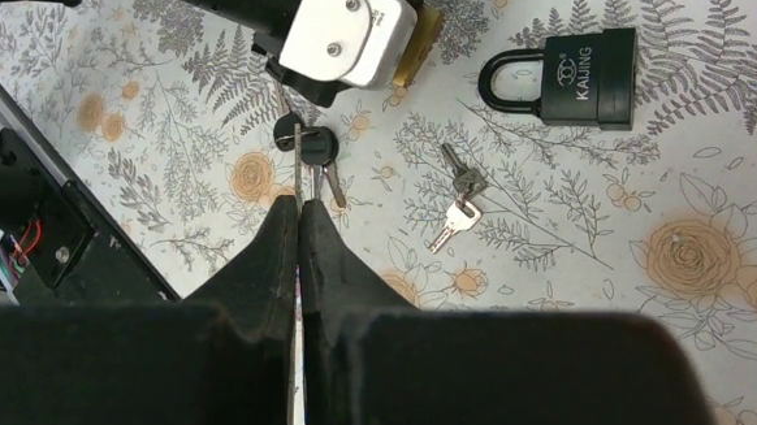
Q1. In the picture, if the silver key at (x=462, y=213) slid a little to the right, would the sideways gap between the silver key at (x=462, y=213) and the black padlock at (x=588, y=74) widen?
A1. No.

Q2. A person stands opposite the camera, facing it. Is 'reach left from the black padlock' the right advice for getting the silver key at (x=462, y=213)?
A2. No.

